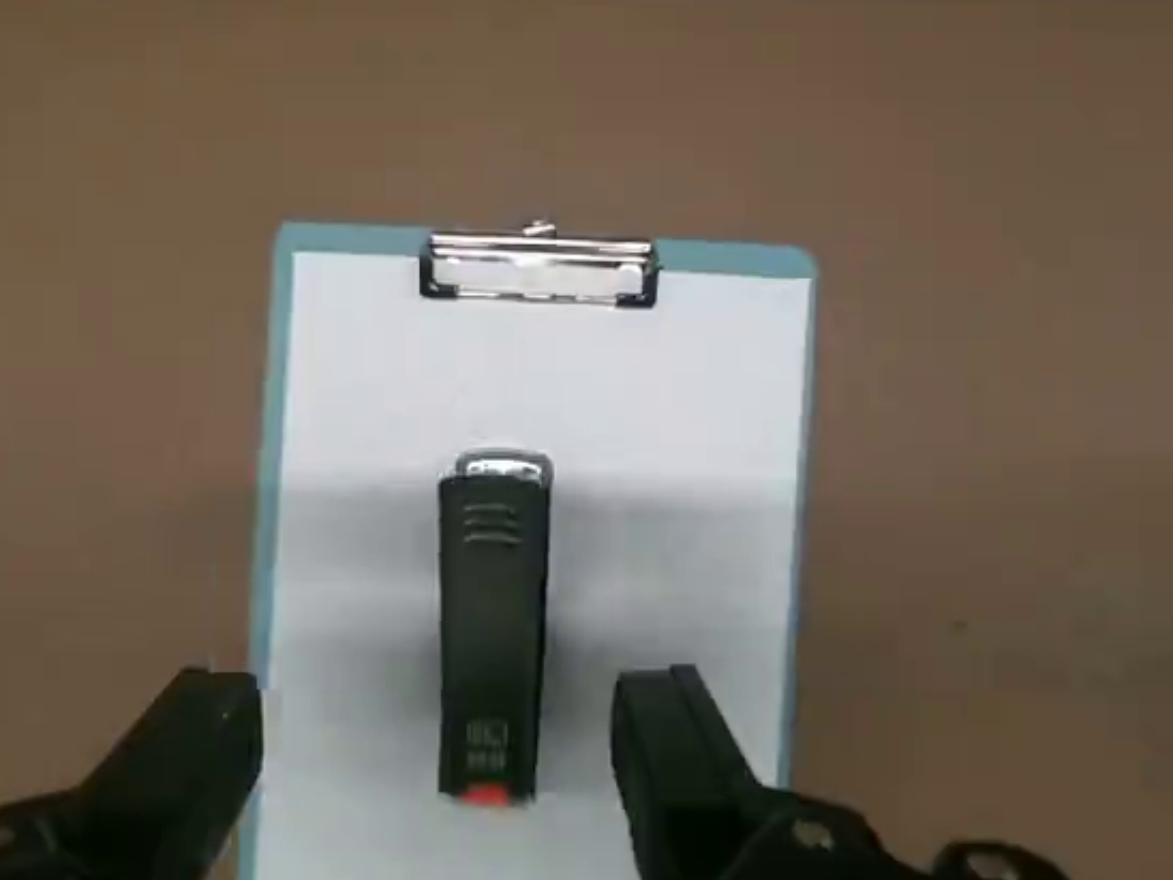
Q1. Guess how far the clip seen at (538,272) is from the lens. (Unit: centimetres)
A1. about 33.5 centimetres

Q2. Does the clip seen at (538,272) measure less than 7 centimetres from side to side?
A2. yes

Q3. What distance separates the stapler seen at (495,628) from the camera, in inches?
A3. about 10.7 inches

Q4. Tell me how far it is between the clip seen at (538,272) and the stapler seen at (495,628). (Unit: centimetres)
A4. about 14.4 centimetres

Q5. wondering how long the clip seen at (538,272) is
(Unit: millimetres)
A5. about 95 millimetres

